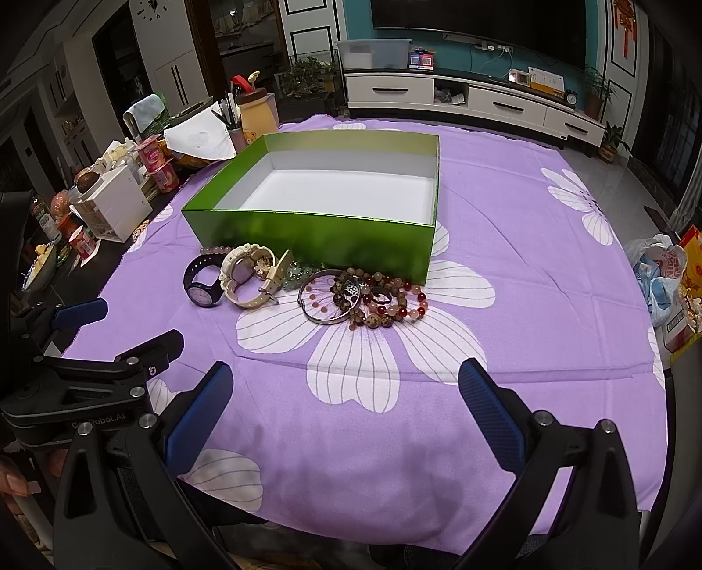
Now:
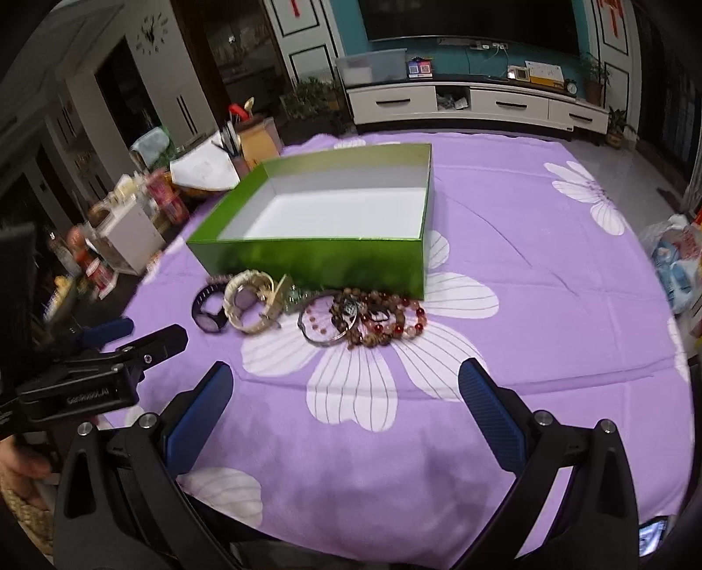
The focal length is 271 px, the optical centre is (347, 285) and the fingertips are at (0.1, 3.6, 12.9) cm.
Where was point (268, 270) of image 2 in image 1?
[269, 244]
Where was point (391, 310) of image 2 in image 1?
[393, 293]
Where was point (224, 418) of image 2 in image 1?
[223, 412]
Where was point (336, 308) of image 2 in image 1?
[339, 287]
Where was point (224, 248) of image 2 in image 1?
[221, 218]
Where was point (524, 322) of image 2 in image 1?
[518, 315]
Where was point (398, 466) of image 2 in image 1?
[400, 448]
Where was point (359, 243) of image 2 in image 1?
[367, 224]
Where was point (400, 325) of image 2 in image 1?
[403, 308]
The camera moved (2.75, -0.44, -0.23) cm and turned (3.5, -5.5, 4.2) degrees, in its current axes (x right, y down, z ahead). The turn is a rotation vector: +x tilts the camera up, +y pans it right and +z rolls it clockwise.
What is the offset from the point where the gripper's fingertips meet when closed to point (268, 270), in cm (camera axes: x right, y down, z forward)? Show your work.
Match in image 1: (269, 244)
Lens distortion: small
With the camera's turn undone = (269, 244) rotated by (-3.5, 5.5, -4.2) degrees = (295, 266)
Disparity in x = 295 - 268 = 27 px
Pixels from centre = 295 - 347 = -52 px
Depth = (focal length * move right - pixels from centre * move ahead) / disparity = (271 * 2.75 - (-52) * (-0.23)) / 27 = (745.25 - 11.96) / 27 = 733.29 / 27 = 27.2 cm
Right of the camera ~ -8.1 cm
Down from the camera ~ -1.5 cm
Offset = (right, down, depth) - fingertips = (-8.1, -1.5, 27.2) - (0.1, 3.6, 12.9) = (-8.2, -5.1, 14.3) cm
If I closed now, would that point be between the fingertips? no
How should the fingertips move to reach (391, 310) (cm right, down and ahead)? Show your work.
Match in image 1: (393, 293)
Lens distortion: small
With the camera's turn undone = (393, 293) rotated by (-3.5, 5.5, -4.2) degrees = (422, 306)
Disparity in x = 422 - 391 = 31 px
Pixels from centre = 422 - 347 = 75 px
Depth = (focal length * move right - pixels from centre * move ahead) / disparity = (271 * 2.75 - 75 * (-0.23)) / 31 = (745.25 - (-17.25)) / 31 = 762.5 / 31 = 24.6 cm
Right of the camera = (x - centre x) * depth / focal length = (391 - 347) * 24.6 / 271 = 4.0 cm
Down from the camera = (y - centre y) * depth / focal length = (310 - 285) * 24.6 / 271 = 2.3 cm
Offset = (right, down, depth) - fingertips = (4.0, 2.3, 24.6) - (0.1, 3.6, 12.9) = (3.9, -1.3, 11.7) cm
If I closed now, would that point be between the fingertips? no
